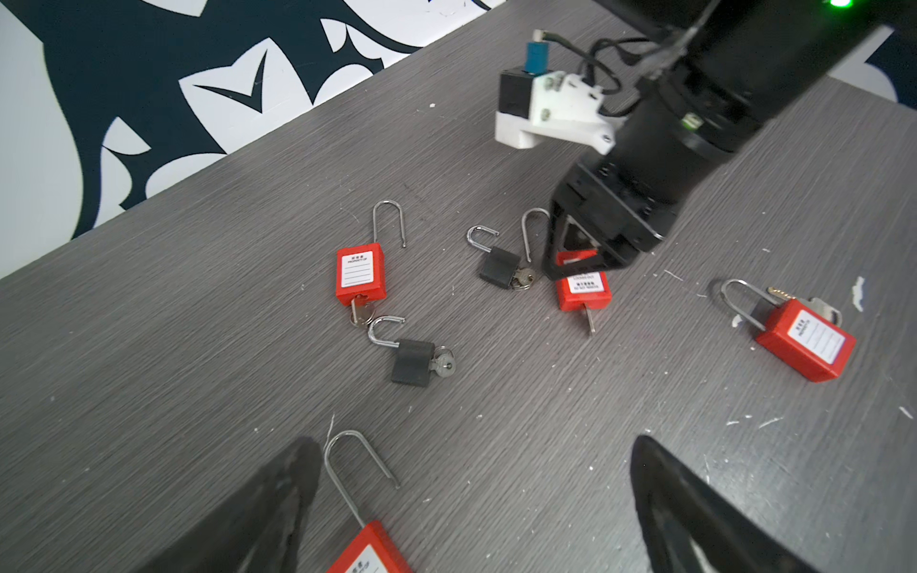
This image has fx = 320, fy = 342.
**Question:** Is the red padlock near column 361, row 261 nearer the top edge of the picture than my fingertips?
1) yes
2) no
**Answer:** 1

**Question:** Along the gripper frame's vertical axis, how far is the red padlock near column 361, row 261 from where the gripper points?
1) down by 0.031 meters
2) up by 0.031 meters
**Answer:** 1

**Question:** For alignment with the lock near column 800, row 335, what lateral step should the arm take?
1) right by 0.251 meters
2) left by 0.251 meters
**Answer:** 1

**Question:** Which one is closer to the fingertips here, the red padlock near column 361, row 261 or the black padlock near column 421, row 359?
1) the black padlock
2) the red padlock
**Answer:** 1

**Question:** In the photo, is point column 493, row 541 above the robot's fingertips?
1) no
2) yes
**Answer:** 1

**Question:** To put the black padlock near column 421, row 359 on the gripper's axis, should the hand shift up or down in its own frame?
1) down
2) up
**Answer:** 1

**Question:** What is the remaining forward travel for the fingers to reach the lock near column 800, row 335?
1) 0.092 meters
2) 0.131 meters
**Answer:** 2

